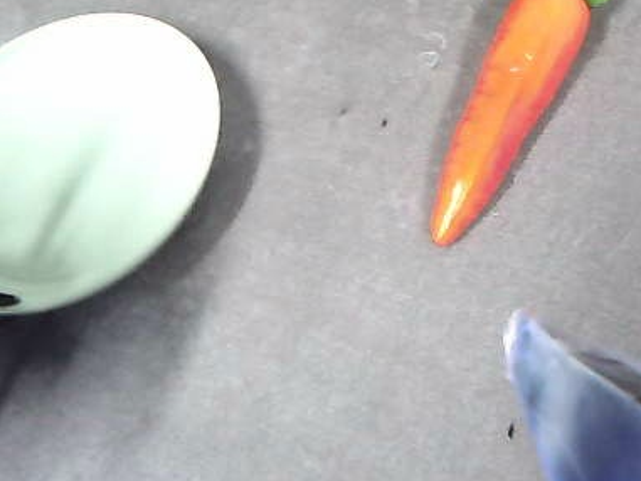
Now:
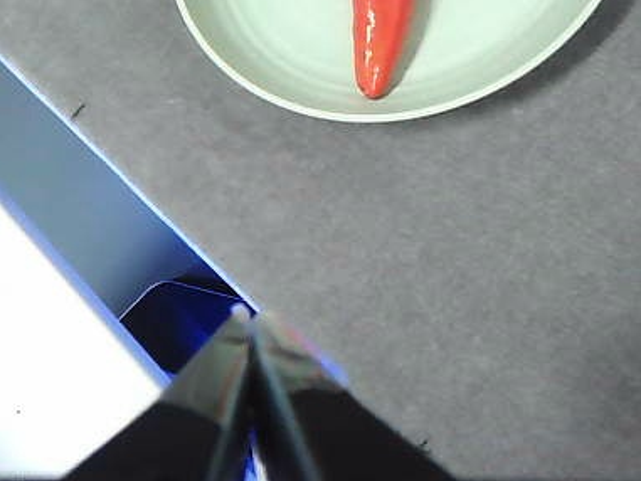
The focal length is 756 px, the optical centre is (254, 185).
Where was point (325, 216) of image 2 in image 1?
[62, 414]
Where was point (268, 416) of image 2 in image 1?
on the gripper
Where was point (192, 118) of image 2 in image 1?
out of view
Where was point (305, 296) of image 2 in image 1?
out of view
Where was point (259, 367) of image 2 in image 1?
on the gripper
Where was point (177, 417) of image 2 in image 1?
on the gripper
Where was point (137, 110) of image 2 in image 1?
out of view
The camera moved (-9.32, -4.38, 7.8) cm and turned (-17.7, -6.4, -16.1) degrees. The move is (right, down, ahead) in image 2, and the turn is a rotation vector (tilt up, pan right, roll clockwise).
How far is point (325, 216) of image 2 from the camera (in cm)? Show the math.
In image 1: (62, 414)
Lens distortion: small
With the camera's turn undone = (62, 414) rotated by (17.7, 6.4, 16.1) degrees = (133, 128)
Disparity in x = 133 - 325 = -192 px
Pixels from centre = 133 - 254 = -121 px
Depth = (focal length × move right - pixels from centre × move ahead) / disparity = (756 × (-9.32) - (-121) × 7.8) / (-192) = (-7045.92 - (-943.8)) / (-192) = -6102.12 / (-192) = 31.8 cm
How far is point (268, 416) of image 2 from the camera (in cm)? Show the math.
In image 1: it moves with the camera, so can't triangulate
Depth by eye ≈ 10.6 cm
